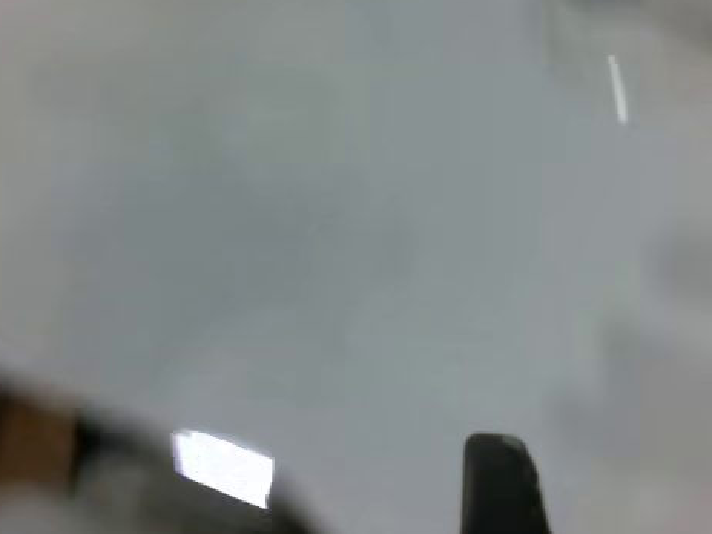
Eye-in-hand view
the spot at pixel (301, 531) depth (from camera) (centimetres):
41.4
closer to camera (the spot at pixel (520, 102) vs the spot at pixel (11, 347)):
spot at pixel (520, 102)
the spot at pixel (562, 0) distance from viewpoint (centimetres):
38.0
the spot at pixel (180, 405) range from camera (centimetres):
42.5
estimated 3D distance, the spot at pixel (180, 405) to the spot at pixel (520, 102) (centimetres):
20.1
